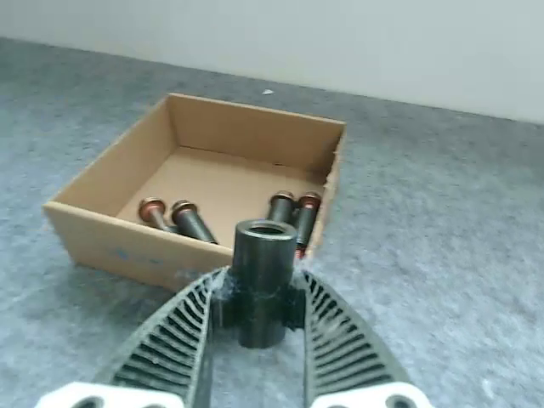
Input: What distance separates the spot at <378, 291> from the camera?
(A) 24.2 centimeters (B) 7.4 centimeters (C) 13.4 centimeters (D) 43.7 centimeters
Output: A
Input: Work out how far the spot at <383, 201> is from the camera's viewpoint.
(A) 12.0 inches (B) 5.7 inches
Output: A
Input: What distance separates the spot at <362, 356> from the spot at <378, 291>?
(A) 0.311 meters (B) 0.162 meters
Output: B
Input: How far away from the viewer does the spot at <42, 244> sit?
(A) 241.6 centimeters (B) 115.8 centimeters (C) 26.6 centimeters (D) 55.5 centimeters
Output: C
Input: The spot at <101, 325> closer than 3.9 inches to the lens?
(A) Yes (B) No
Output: B
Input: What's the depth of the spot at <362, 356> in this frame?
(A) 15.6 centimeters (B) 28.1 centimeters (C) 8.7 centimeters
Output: C
